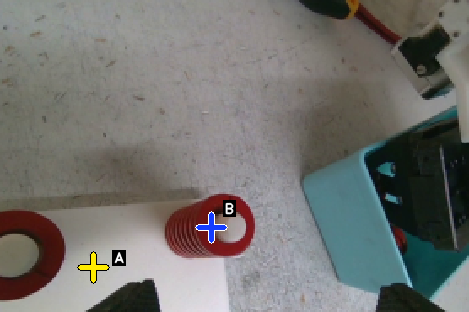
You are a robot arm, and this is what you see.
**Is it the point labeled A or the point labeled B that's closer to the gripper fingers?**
The point labeled B

